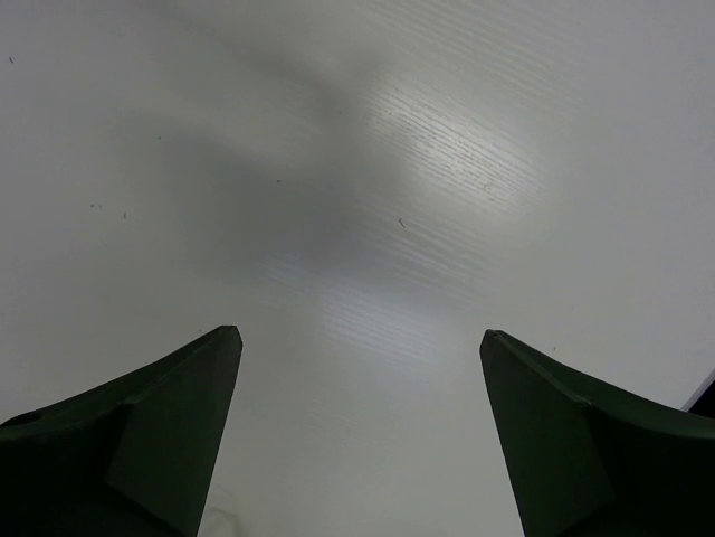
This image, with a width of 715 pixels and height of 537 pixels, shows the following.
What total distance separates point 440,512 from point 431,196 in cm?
25.2

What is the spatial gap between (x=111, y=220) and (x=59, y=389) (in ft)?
0.42

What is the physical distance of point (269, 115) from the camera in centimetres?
23.3

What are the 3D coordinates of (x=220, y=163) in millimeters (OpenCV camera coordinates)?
(-80, -61, 242)

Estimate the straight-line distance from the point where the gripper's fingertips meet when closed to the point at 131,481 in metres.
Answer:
0.08

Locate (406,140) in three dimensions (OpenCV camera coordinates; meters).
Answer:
(0.022, -0.073, 0.241)

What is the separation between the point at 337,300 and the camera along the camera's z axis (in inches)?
10.79

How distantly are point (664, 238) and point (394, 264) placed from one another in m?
0.17

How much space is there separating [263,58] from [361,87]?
52 mm

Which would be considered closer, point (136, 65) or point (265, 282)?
point (136, 65)

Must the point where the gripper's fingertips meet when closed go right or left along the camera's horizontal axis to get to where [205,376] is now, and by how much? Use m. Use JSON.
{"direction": "left", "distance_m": 0.040}

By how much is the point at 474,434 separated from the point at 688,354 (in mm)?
158

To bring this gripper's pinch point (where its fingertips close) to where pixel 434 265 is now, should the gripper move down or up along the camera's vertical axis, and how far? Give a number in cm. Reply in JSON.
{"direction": "up", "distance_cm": 2.7}

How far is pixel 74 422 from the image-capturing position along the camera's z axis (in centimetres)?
6.9

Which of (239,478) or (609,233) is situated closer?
(609,233)

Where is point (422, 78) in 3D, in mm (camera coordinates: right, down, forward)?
(30, -102, 230)

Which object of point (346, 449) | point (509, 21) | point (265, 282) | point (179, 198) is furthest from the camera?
point (346, 449)

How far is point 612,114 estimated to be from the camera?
24.0 centimetres

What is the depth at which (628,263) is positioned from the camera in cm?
27.3

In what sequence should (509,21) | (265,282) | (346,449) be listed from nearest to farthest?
(509,21)
(265,282)
(346,449)

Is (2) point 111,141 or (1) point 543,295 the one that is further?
(1) point 543,295

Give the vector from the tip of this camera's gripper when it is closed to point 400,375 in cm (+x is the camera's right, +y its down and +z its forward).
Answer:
(2.6, 4.7, 14.7)

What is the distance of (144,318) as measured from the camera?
0.27 m

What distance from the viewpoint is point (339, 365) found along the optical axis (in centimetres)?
29.1

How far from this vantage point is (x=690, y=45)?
22.9 centimetres

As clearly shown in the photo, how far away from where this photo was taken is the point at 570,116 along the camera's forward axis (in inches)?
9.44
